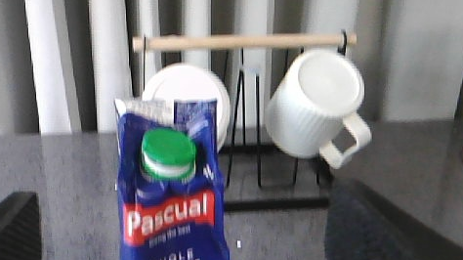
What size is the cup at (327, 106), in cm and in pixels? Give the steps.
Actual span ≈ 11.6 cm
Edges: (298, 156), (353, 64)
Span in pixels = sqrt((353 - 298)^2 + (156 - 64)^2) = 107 px
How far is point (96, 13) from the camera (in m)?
0.626
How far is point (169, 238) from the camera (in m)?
0.257
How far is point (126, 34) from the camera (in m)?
0.645
